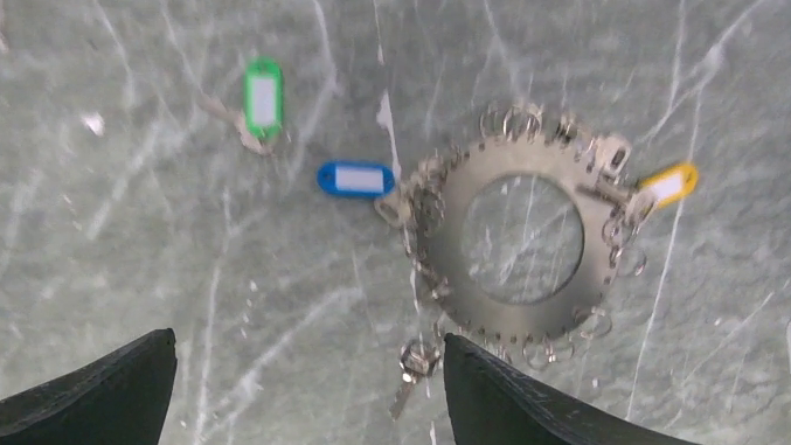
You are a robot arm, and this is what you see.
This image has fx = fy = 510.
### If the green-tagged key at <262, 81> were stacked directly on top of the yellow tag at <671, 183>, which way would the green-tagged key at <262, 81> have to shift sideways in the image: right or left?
right

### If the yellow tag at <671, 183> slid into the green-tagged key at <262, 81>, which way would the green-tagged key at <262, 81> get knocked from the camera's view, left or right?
left

